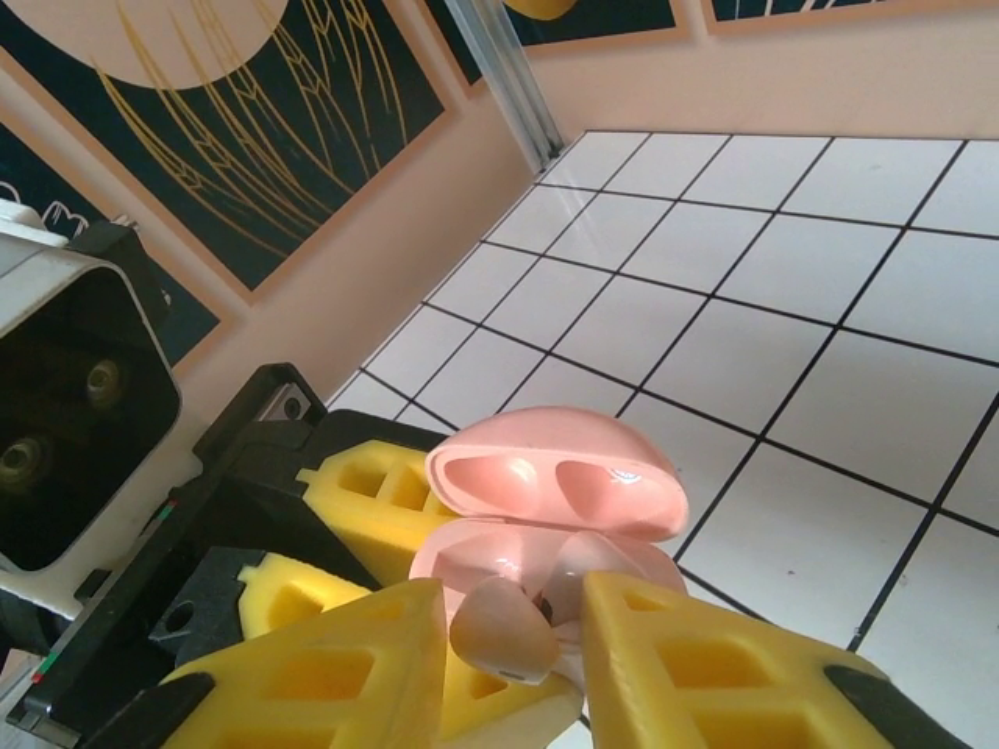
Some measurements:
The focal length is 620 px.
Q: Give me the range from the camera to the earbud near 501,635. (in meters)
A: 0.089 meters
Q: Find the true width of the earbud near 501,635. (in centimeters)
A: 1.6 centimeters
